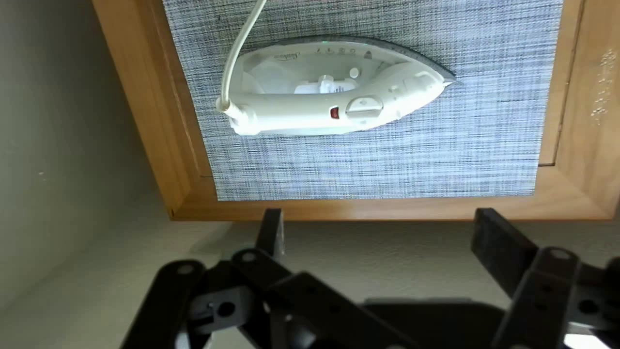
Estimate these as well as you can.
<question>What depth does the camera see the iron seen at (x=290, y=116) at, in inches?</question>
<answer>13</answer>
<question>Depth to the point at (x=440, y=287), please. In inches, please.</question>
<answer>19</answer>
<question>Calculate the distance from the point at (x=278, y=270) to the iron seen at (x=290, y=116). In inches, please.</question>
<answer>10</answer>
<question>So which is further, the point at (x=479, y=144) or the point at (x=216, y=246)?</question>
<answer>point at (x=216, y=246)</answer>
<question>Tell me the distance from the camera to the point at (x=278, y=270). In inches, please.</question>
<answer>4</answer>
